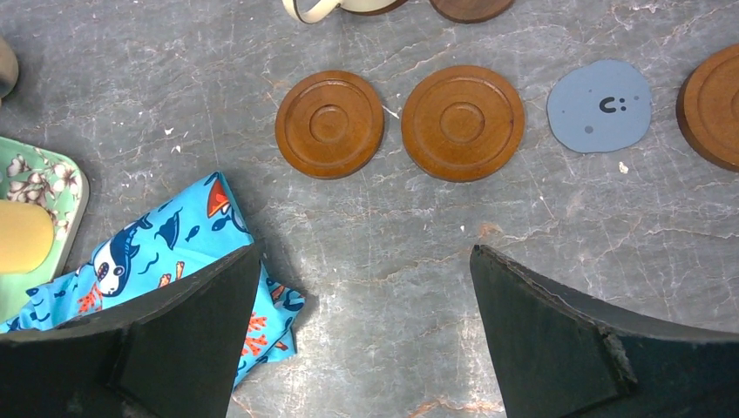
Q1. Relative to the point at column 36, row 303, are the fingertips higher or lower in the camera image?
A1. Higher.

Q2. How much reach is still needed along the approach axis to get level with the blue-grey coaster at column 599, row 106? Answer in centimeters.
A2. About 19.6 cm.

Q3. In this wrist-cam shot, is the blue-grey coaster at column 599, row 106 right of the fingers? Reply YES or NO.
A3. YES.

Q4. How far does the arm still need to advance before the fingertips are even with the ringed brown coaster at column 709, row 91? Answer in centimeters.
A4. About 18.6 cm.

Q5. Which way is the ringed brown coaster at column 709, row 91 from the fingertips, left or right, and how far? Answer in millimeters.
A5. Right by 281 mm.

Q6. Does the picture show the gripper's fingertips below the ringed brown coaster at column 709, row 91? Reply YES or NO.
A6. YES.

